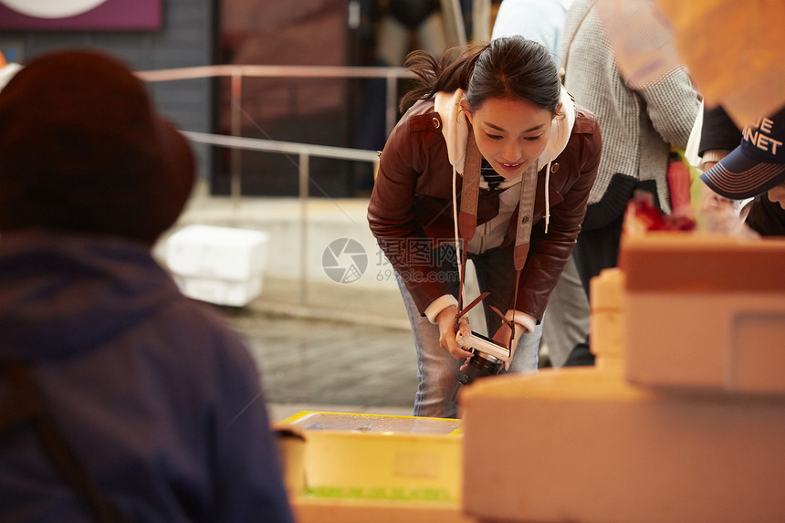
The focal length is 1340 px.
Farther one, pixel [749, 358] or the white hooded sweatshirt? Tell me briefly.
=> the white hooded sweatshirt
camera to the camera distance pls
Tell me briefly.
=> Somewhere near 349 centimetres.
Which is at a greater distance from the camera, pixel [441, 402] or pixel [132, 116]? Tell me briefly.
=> It would be pixel [441, 402].
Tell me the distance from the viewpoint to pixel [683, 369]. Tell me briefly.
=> About 257 centimetres.
